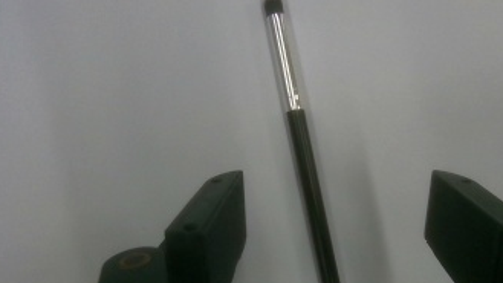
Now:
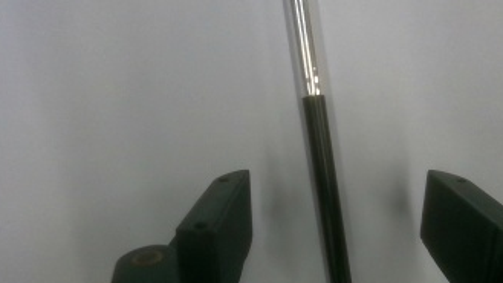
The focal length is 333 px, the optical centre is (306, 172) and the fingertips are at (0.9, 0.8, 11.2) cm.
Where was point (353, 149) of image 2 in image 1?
[334, 157]
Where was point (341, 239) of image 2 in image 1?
[329, 236]
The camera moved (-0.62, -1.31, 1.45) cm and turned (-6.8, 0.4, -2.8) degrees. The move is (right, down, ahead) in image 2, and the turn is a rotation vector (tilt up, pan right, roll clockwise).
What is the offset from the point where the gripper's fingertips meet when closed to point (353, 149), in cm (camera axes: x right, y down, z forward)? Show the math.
Match in image 1: (334, 157)
Lens distortion: small
With the camera's turn undone = (334, 157) rotated by (6.8, -0.4, 2.8) degrees = (334, 118)
Parallax in y = 118 - 149 = -31 px
Pixels from centre = 118 - 172 = -54 px
Depth = (focal length · move down - pixels from centre · move ahead) / parallax = (333 · (-1.31) - (-54) · 1.45) / (-31) = (-436.23 - (-78.3)) / (-31) = -357.93 / (-31) = 11.5 cm
Right of the camera = (x - centre x) · depth / focal length = (353 - 306) · 11.5 / 333 = 1.6 cm
Down from the camera = (y - centre y) · depth / focal length = (149 - 172) · 11.5 / 333 = -0.8 cm
Offset = (right, down, depth) - fingertips = (1.6, -0.8, 11.5) - (0.9, 0.8, 11.2) = (0.7, -1.6, 0.3) cm
Would closing now pinch that exact spot? maybe
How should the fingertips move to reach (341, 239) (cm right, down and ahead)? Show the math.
Match in image 1: (329, 236)
Lens distortion: small
With the camera's turn undone = (329, 236) rotated by (6.8, -0.4, 2.8) degrees = (324, 197)
Parallax in y = 197 - 239 = -42 px
Pixels from centre = 197 - 172 = 25 px
Depth = (focal length · move down - pixels from centre · move ahead) / parallax = (333 · (-1.31) - 25 · 1.45) / (-42) = (-436.23 - 36.25) / (-42) = -472.48 / (-42) = 11.2 cm
Right of the camera = (x - centre x) · depth / focal length = (341 - 306) · 11.2 / 333 = 1.2 cm
Down from the camera = (y - centre y) · depth / focal length = (239 - 172) · 11.2 / 333 = 2.3 cm
Offset = (right, down, depth) - fingertips = (1.2, 2.3, 11.2) - (0.9, 0.8, 11.2) = (0.3, 1.5, 0.0) cm
Would closing now pinch that exact spot? maybe
